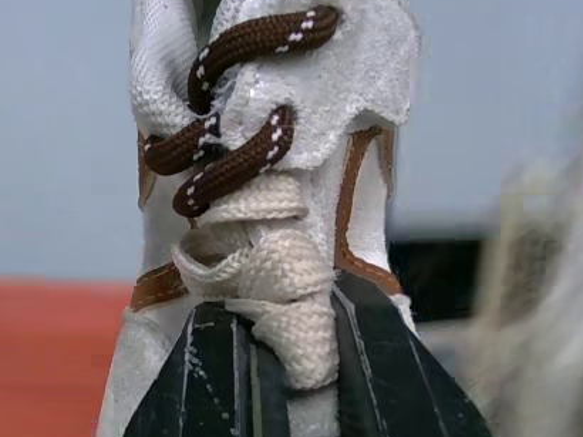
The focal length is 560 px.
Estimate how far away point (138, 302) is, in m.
0.10
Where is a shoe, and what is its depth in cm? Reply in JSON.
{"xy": [273, 63], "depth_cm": 8.1}
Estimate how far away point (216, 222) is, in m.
0.08
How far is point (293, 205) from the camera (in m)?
0.08
